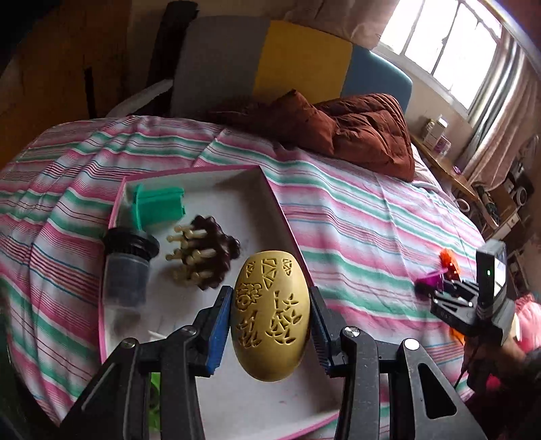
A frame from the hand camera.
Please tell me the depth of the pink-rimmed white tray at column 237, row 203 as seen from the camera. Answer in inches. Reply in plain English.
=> The pink-rimmed white tray at column 237, row 203 appears at a camera distance of 10.1 inches.
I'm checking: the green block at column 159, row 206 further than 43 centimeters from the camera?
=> No.
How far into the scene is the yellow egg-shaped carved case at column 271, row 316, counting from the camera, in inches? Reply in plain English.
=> Measured from the camera, the yellow egg-shaped carved case at column 271, row 316 is 3.5 inches away.
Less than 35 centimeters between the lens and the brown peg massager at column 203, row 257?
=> Yes.
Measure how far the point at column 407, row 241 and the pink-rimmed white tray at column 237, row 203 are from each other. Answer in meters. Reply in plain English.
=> The distance of the point at column 407, row 241 from the pink-rimmed white tray at column 237, row 203 is about 0.300 meters.
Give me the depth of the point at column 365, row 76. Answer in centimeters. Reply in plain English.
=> The z-distance from the camera to the point at column 365, row 76 is 63.9 centimeters.
